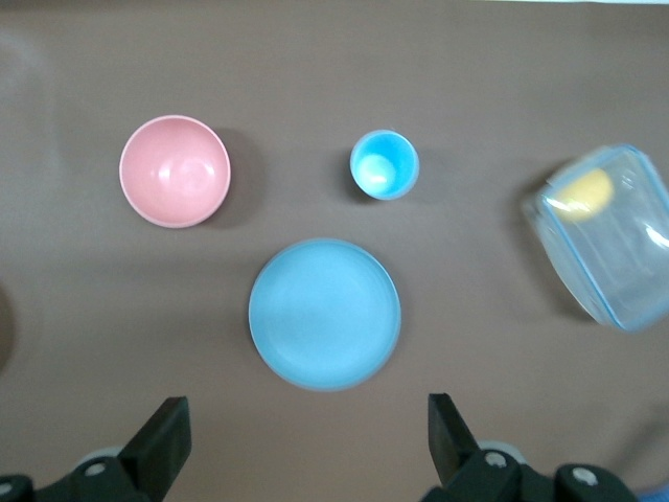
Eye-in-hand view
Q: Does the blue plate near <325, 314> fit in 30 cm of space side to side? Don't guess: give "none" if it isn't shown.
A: yes
